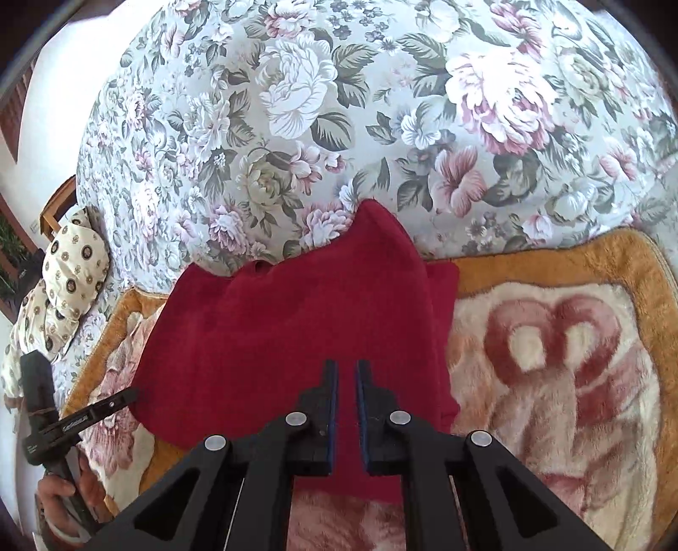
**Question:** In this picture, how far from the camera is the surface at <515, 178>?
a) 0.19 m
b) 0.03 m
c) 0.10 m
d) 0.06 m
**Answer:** a) 0.19 m

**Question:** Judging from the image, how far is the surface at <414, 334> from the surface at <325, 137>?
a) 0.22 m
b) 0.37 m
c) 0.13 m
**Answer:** a) 0.22 m

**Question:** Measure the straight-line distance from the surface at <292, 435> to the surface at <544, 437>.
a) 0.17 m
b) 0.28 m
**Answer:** a) 0.17 m

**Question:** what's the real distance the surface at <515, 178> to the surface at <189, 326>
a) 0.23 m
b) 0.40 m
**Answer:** b) 0.40 m

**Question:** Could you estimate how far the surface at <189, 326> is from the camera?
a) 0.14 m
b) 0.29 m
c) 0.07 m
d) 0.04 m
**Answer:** b) 0.29 m

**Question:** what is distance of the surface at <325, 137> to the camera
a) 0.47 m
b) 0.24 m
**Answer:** b) 0.24 m

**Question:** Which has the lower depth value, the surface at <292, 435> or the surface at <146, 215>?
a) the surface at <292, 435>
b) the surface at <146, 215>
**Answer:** a) the surface at <292, 435>

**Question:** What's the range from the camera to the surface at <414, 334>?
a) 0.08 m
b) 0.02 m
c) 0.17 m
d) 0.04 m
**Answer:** c) 0.17 m

